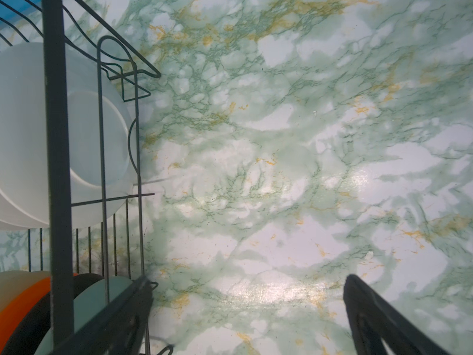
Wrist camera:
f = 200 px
**Am I, at my fingertips, closer than 7 cm to the rack seen at (57, 184)?**
No

